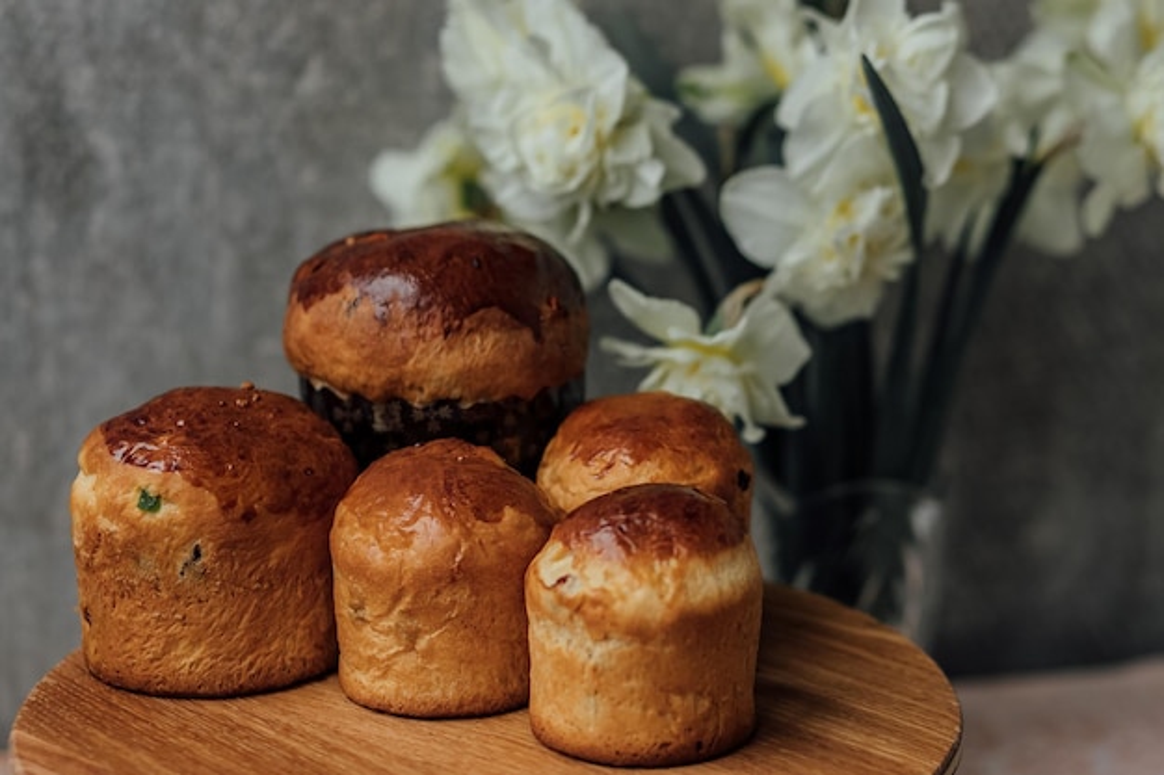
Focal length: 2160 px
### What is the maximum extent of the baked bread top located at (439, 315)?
9.5 cm.

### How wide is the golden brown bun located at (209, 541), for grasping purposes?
7.9 cm.

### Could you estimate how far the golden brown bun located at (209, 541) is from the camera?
66.0 cm.

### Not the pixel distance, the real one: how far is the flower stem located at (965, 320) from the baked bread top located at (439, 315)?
28.7 cm.

